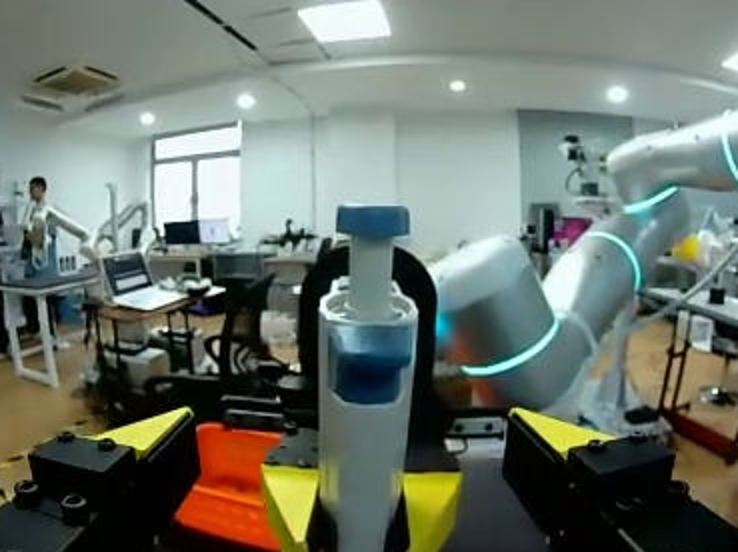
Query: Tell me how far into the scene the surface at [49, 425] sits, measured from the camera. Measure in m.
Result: Measured from the camera, the surface at [49, 425] is 1.88 m away.
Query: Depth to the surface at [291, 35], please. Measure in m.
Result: The distance between the lens and the surface at [291, 35] is 2.98 m.
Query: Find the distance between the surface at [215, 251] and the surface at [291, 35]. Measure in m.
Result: The Euclidean distance from the surface at [215, 251] to the surface at [291, 35] measures 3.16 m.
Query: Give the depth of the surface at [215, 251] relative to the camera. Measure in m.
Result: The distance from the camera to the surface at [215, 251] is 5.30 m.
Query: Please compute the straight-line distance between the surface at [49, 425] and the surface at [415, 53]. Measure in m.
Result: In the real scene, the surface at [49, 425] and the surface at [415, 53] are separated by 4.02 m, point to point.
